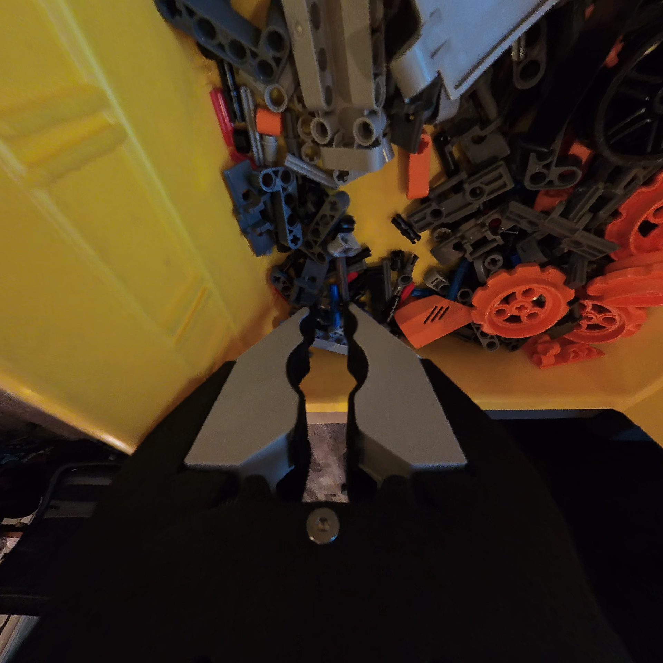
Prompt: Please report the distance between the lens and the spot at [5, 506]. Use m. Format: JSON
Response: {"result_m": 1.890}

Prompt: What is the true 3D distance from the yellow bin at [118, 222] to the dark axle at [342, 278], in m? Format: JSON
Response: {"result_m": 0.092}

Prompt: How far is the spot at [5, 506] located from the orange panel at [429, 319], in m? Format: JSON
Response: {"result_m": 3.100}

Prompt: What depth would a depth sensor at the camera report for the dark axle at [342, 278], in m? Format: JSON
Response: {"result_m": 0.138}

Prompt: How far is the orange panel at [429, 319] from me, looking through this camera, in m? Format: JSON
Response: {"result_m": 0.149}

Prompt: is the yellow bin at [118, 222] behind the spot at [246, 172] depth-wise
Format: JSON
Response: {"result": false}

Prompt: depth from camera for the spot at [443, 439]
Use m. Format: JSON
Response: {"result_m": 0.069}

